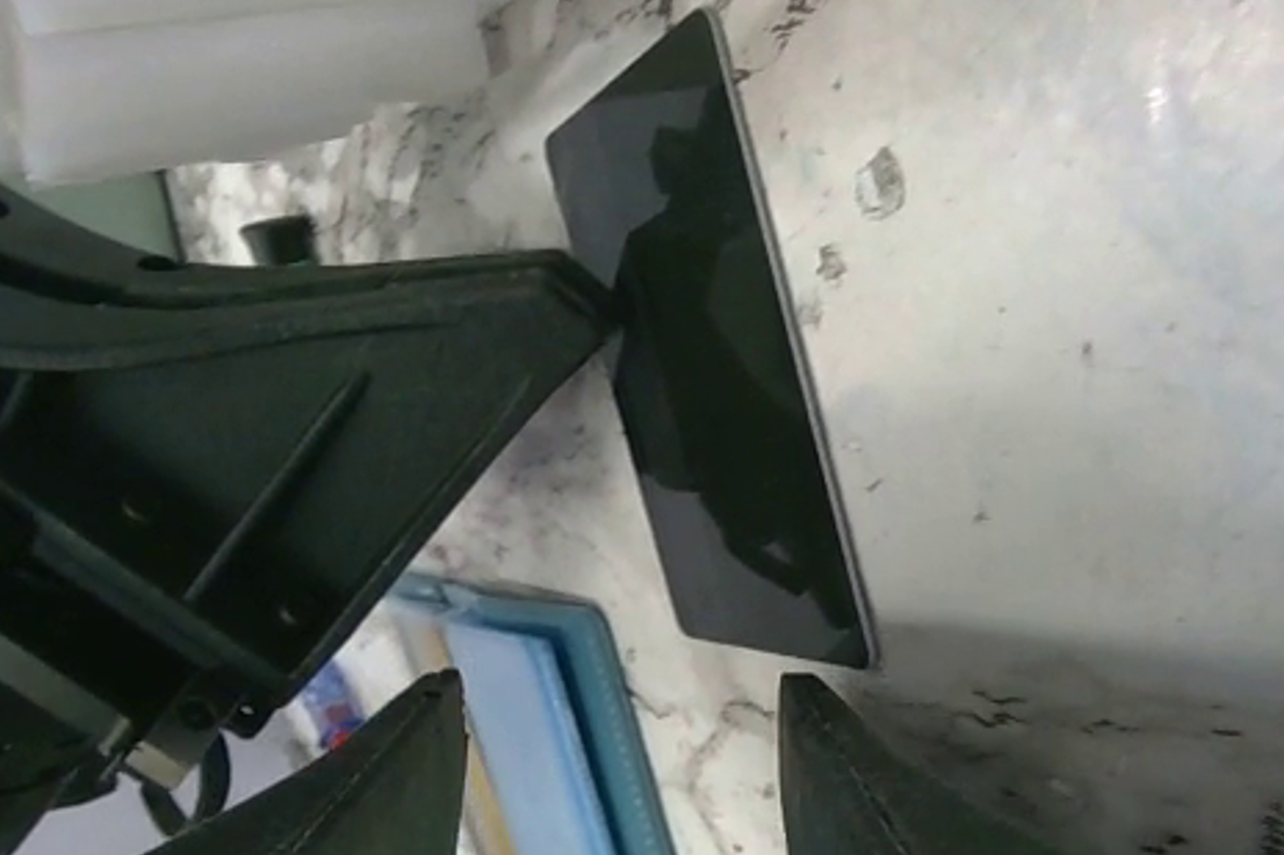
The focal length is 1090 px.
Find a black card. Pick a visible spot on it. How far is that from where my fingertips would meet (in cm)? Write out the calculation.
Where the fingertips would meet: pixel (619, 695), depth ~ 14.9 cm
Black card: pixel (657, 184), depth ~ 15.1 cm
Forward = object depth - fingertip depth = 15.1 - 14.9 = 0.2 cm
Right of the fingertips ~ 0.5 cm
Down from the fingertips ~ -7.1 cm
Straight-line distance = sqrt(forward**2 + right**2 + down**2) = sqrt(0.2**2 + 0.5**2 + (-7.1)**2) = 7.1 cm
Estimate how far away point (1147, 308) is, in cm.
9.3
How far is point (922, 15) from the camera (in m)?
0.10
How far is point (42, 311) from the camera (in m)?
0.17
